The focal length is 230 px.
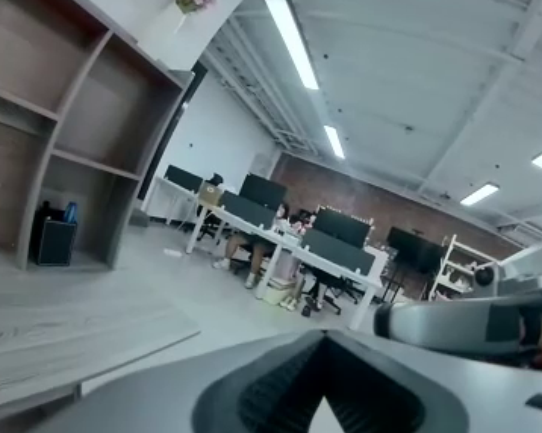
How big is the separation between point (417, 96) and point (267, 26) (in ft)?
5.822

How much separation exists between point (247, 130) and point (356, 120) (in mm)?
2256

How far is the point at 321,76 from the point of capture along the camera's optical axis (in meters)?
2.545

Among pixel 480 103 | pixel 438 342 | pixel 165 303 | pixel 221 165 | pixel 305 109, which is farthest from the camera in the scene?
pixel 221 165

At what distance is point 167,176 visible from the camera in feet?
10.780

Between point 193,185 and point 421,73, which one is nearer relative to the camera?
point 421,73

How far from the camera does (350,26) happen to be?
1.609 meters

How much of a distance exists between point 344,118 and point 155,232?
325.5cm

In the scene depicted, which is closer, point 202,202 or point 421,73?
point 421,73

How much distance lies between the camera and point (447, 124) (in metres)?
2.056

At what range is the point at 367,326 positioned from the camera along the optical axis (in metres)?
2.716

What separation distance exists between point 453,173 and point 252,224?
10.527ft

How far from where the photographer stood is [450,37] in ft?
3.490

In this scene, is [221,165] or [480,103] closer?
[480,103]

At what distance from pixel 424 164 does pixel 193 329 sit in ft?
12.929

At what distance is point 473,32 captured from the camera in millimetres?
955

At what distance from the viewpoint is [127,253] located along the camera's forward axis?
7.360 ft

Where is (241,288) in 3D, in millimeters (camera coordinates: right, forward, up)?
(-352, 2583, -817)

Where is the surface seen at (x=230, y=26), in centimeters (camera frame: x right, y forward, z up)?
(-52.6, 213.7, 206.1)

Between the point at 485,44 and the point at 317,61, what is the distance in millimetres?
1747

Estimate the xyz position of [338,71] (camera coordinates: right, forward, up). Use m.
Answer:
(0.709, 2.303, 1.680)

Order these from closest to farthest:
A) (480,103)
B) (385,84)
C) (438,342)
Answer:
(438,342) < (480,103) < (385,84)

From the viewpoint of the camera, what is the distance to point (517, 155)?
1.667 m
